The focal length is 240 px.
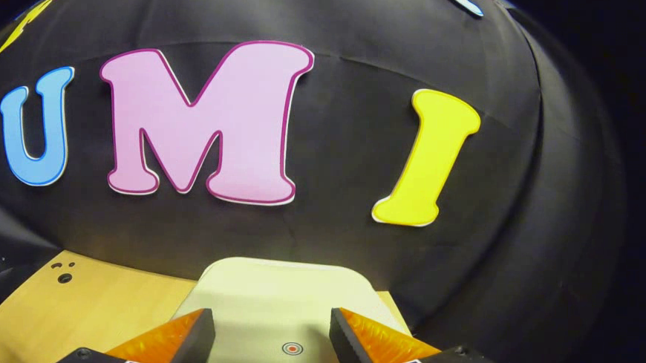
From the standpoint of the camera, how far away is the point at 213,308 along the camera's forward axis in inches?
6.55

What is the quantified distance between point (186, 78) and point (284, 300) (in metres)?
0.358

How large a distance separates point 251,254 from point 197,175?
0.219 meters

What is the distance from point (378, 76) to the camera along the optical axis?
33.3 cm

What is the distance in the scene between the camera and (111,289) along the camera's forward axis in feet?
1.222

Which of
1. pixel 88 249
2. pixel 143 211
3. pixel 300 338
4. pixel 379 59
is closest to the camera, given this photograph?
pixel 300 338

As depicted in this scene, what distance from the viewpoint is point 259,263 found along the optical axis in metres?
0.277

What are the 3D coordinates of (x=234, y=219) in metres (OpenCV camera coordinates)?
(-0.157, 0.075, 0.402)

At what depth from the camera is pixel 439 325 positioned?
0.573 m

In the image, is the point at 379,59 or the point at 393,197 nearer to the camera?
the point at 379,59

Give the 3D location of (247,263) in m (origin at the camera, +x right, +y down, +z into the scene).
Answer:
(-0.091, 0.115, 0.269)

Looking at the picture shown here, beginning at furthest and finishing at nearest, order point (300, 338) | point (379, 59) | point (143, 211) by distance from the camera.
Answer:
point (143, 211), point (379, 59), point (300, 338)

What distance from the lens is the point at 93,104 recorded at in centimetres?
24.9

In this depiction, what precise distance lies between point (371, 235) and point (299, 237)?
5.76 inches

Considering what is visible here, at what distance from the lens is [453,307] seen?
563mm

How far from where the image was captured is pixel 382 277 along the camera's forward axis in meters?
0.548

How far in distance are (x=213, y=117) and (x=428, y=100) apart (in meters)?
0.342

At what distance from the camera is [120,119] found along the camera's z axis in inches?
10.88

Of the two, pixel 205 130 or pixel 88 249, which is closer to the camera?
pixel 205 130

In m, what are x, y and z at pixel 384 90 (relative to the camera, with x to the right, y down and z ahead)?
(0.101, -0.162, 0.344)

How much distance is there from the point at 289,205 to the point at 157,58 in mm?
360

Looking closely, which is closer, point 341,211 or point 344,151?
point 344,151

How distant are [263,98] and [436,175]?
33.5 centimetres
